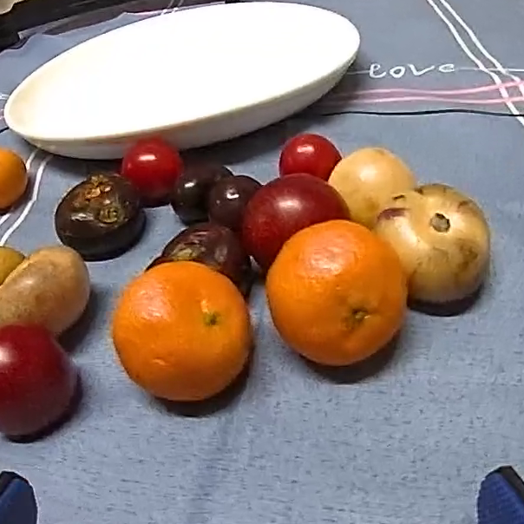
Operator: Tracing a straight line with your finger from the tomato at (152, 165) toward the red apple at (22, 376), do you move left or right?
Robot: left
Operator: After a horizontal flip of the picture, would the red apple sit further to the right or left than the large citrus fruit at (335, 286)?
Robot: right
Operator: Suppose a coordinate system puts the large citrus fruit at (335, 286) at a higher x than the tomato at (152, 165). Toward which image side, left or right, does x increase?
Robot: right
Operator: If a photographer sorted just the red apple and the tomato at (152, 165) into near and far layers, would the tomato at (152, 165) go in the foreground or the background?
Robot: the background
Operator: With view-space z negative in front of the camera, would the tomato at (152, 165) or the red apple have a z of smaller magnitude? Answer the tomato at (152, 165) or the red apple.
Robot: the red apple
